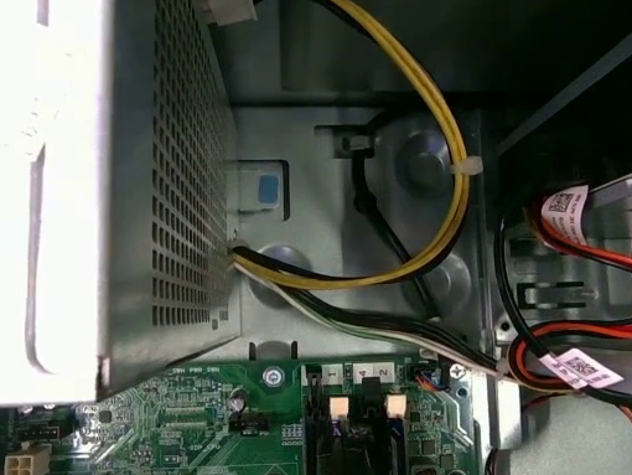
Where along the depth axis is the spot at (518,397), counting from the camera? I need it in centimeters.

approx. 19.9 centimeters

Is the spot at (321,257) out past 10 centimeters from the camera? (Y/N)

Y

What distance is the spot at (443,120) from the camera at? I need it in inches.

approx. 5.4 inches

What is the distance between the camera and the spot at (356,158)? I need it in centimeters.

approx. 21.5 centimeters

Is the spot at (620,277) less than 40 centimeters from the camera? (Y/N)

Y

